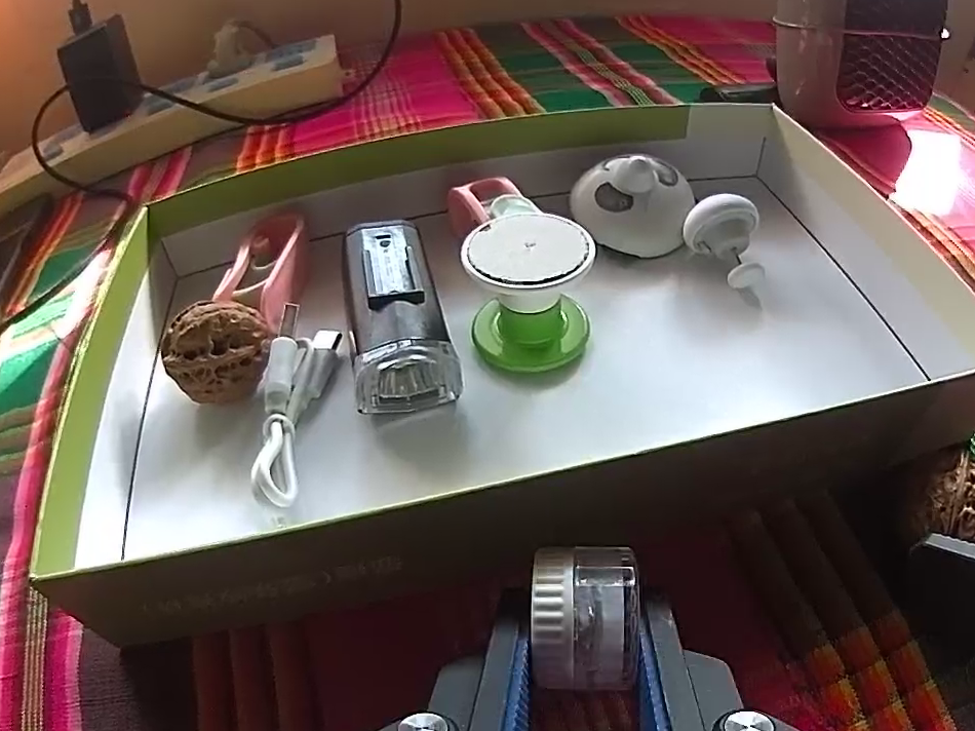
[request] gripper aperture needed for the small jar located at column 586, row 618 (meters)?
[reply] ~0.019 m
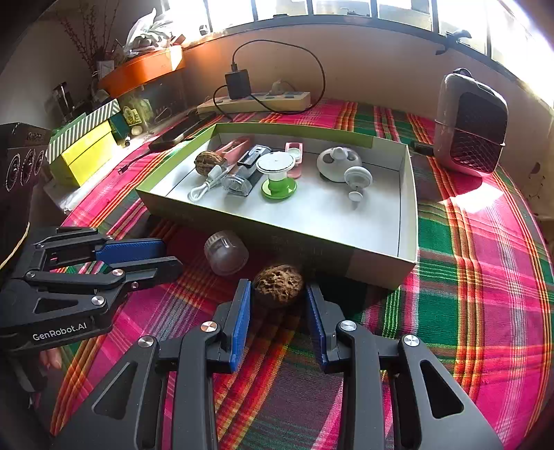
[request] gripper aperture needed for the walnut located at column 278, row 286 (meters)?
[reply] ~0.028 m
